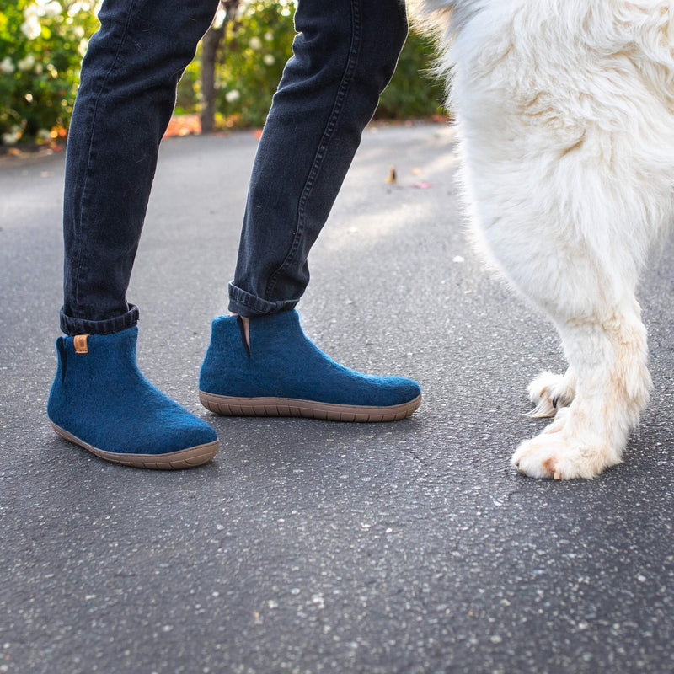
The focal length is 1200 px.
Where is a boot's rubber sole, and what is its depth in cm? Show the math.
Position in the image: (303, 408)
Opposite edges: (202, 403), (411, 413)
Apparent span = sqrt((411 - 202)^2 + (413 - 403)^2) = 209 px
True span: about 27.7 cm
Distance from the camera = focal length * true span / apparent span = 1200 * 27.7 / 209 = 159.0 cm
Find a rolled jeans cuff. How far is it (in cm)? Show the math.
Position in the image: (98, 325)
Opposite edges: (61, 328), (137, 319)
Apparent span = sqrt((137 - 61)^2 + (328 - 319)^2) = 77 px
True span: about 9.3 cm
Distance from the camera = focal length * true span / apparent span = 1200 * 9.3 / 77 = 144.9 cm
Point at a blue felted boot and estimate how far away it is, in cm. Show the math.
Position in the image: (291, 376)
Opposite edges: (205, 355), (418, 406)
Apparent span = sqrt((418 - 205)^2 + (406 - 355)^2) = 219 px
True span: about 28.7 cm
Distance from the camera = focal length * true span / apparent span = 1200 * 28.7 / 219 = 157.3 cm
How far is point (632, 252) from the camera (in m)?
1.356
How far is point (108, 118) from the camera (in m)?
1.377
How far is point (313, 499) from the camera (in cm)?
136.6
